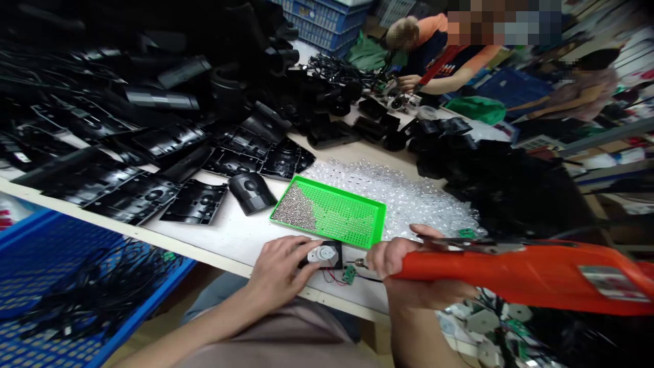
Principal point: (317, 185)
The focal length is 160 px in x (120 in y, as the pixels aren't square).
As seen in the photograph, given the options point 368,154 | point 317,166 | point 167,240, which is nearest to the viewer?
point 167,240

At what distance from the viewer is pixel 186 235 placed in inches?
11.67

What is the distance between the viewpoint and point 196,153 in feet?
1.088

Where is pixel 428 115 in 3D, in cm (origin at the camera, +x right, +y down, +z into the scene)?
(52.2, -43.8, 76.2)

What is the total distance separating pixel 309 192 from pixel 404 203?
25.0 centimetres

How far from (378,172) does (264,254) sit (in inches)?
16.00

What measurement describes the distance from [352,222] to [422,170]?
0.411m

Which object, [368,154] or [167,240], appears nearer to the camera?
[167,240]

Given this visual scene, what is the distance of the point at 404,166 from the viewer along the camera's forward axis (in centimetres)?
56.1

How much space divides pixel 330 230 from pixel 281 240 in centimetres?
12.8

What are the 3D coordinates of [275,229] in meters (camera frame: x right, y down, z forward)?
(-0.090, 0.121, 0.347)

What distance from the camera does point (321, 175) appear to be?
43.0cm

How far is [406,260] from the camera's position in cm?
16.7

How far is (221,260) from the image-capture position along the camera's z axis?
0.290 m

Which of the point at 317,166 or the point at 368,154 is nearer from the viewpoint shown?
the point at 317,166

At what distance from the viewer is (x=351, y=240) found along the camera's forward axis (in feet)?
1.194

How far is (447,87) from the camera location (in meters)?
0.743

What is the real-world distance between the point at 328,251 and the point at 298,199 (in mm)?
155

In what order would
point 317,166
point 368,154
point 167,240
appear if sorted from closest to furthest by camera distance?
point 167,240
point 317,166
point 368,154

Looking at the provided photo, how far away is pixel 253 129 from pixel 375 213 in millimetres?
407

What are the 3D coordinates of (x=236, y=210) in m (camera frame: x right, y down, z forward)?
(-0.172, 0.068, 0.347)

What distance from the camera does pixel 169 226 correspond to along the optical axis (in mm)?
292
